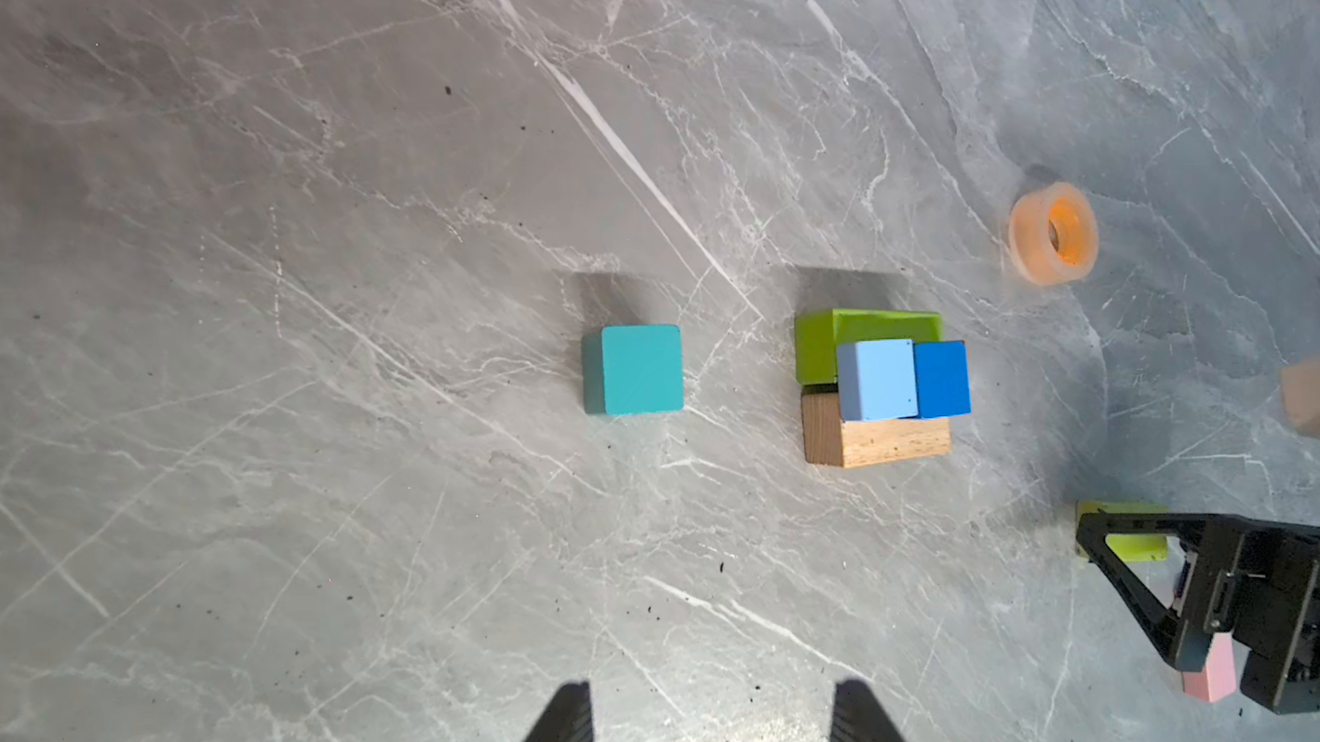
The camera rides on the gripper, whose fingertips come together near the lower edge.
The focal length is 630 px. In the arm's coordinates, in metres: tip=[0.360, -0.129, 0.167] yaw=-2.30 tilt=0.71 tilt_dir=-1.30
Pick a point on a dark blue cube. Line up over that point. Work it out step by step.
Dark blue cube: pixel (944, 397)
Going straight down, the gripper lands at: (532, 555)
Error right in the picture ≈ 0.160 m
Error up in the picture ≈ 0.055 m
Picture right, in the arm's axes = (cos(yaw), sin(yaw)) = (cos(-2.30), sin(-2.30)) = (-0.666, -0.746)
Picture up, in the arm's axes = (-sin(yaw), cos(yaw)) = (0.746, -0.666)
Move = error right · picture right + error up · picture up = 0.160 · (-0.666, -0.746) + 0.055 · (0.746, -0.666) = (-0.066, -0.156) m
Goal = tip + move = (0.360, -0.129) + (-0.066, -0.156) = (0.294, -0.285) m
Length of the move = √((-0.066)² + (-0.156)²) = 0.169 m
Lined up already (within 0.02 m)? 0.169 ≥ 0.02, so no
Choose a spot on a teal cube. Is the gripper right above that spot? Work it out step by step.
Teal cube: pixel (634, 374)
Going straight down, the gripper lands at: (532, 555)
Error right in the picture ≈ 0.027 m
Error up in the picture ≈ 0.061 m
Picture right, in the arm's axes = (cos(yaw), sin(yaw)) = (cos(-2.30), sin(-2.30)) = (-0.666, -0.746)
Picture up, in the arm's axes = (-sin(yaw), cos(yaw)) = (0.746, -0.666)
Move = error right · picture right + error up · picture up = 0.027 · (-0.666, -0.746) + 0.061 · (0.746, -0.666) = (0.028, -0.061) m
Goal = tip + move = (0.360, -0.129) + (0.028, -0.061) = (0.388, -0.190) m
Length of the move = √(0.028² + (-0.061)²) = 0.067 m
Lined up (within 0.02 m)? 0.067 ≥ 0.02, so no
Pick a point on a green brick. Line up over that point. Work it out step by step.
Green brick: pixel (826, 328)
Going straight down, the gripper lands at: (532, 555)
Error right in the picture ≈ 0.114 m
Error up in the picture ≈ 0.083 m
Picture right, in the arm's axes = (cos(yaw), sin(yaw)) = (cos(-2.30), sin(-2.30)) = (-0.666, -0.746)
Picture up, in the arm's axes = (-sin(yaw), cos(yaw)) = (0.746, -0.666)
Move = error right · picture right + error up · picture up = 0.114 · (-0.666, -0.746) + 0.083 · (0.746, -0.666) = (-0.014, -0.140) m
Goal = tip + move = (0.360, -0.129) + (-0.014, -0.140) = (0.346, -0.269) m
Length of the move = √((-0.014)² + (-0.140)²) = 0.141 m
Lined up already (within 0.02 m)? 0.141 ≥ 0.02, so no
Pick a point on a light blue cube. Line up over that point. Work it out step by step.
Light blue cube: pixel (876, 366)
Going straight down, the gripper lands at: (532, 555)
Error right in the picture ≈ 0.123 m
Error up in the picture ≈ 0.066 m
Picture right, in the arm's axes = (cos(yaw), sin(yaw)) = (cos(-2.30), sin(-2.30)) = (-0.666, -0.746)
Picture up, in the arm's axes = (-sin(yaw), cos(yaw)) = (0.746, -0.666)
Move = error right · picture right + error up · picture up = 0.123 · (-0.666, -0.746) + 0.066 · (0.746, -0.666) = (-0.033, -0.136) m
Goal = tip + move = (0.360, -0.129) + (-0.033, -0.136) = (0.327, -0.265) m
Length of the move = √((-0.033)² + (-0.136)²) = 0.140 m
Lined up already (within 0.02 m)? 0.140 ≥ 0.02, so no
